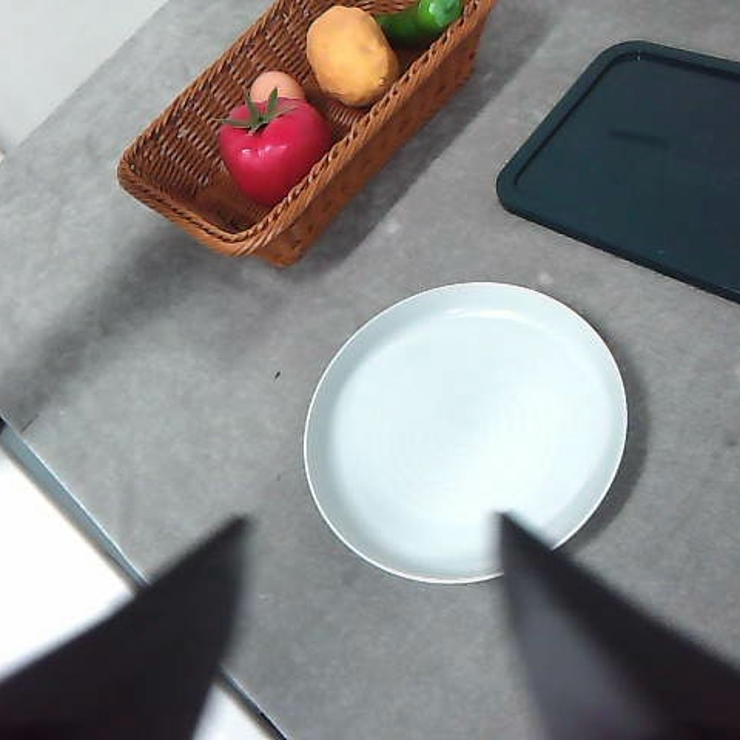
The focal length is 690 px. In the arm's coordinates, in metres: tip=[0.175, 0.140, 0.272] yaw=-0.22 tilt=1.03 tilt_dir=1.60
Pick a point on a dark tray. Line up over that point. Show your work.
Dark tray: at (692, 165)
Spot straight below the gripper: (575, 731)
Error right in the image ~ 0.125 m
Error up in the image ~ 0.309 m
Image right, in the arm's axes = (cos(yaw), sin(yaw)) = (cos(-0.22), sin(-0.22)) = (0.976, -0.218)
Image up, in the arm's axes = (-sin(yaw), cos(yaw)) = (0.218, 0.976)
Move = error right * image right + error up * image up = 0.125 * (0.976, -0.218) + 0.309 * (0.218, 0.976) = (0.189, 0.274) m
Goal = tip + move = (0.175, 0.140) + (0.189, 0.274) = (0.364, 0.414) m
Length of the move = sqrt(0.189**2 + 0.274**2) = 0.333 m
Already lined up (within 0.02 m)? 0.333 >= 0.02, so no
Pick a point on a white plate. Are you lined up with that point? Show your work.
White plate: at (474, 404)
Spot straight below the gripper: (575, 731)
Error right in the image ~ -0.028 m
Error up in the image ~ 0.170 m
Image right, in the arm's axes = (cos(yaw), sin(yaw)) = (cos(-0.22), sin(-0.22)) = (0.976, -0.218)
Image up, in the arm's axes = (-sin(yaw), cos(yaw)) = (0.218, 0.976)
Move = error right * image right + error up * image up = -0.028 * (0.976, -0.218) + 0.170 * (0.218, 0.976) = (0.010, 0.172) m
Goal = tip + move = (0.175, 0.140) + (0.010, 0.172) = (0.185, 0.312) m
Length of the move = sqrt(0.010**2 + 0.172**2) = 0.172 m
Lined up (within 0.02 m)? 0.172 >= 0.02, so no
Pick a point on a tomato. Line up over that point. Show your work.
Tomato: at (272, 139)
Spot straight below the gripper: (575, 731)
Error right in the image ~ -0.143 m
Error up in the image ~ 0.382 m
Image right, in the arm's axes = (cos(yaw), sin(yaw)) = (cos(-0.22), sin(-0.22)) = (0.976, -0.218)
Image up, in the arm's axes = (-sin(yaw), cos(yaw)) = (0.218, 0.976)
Move = error right * image right + error up * image up = -0.143 * (0.976, -0.218) + 0.382 * (0.218, 0.976) = (-0.056, 0.404) m
Goal = tip + move = (0.175, 0.140) + (-0.056, 0.404) = (0.119, 0.544) m
Length of the move = sqrt((-0.056)**2 + 0.404**2) = 0.408 m
Already lined up (within 0.02 m)? 0.408 >= 0.02, so no
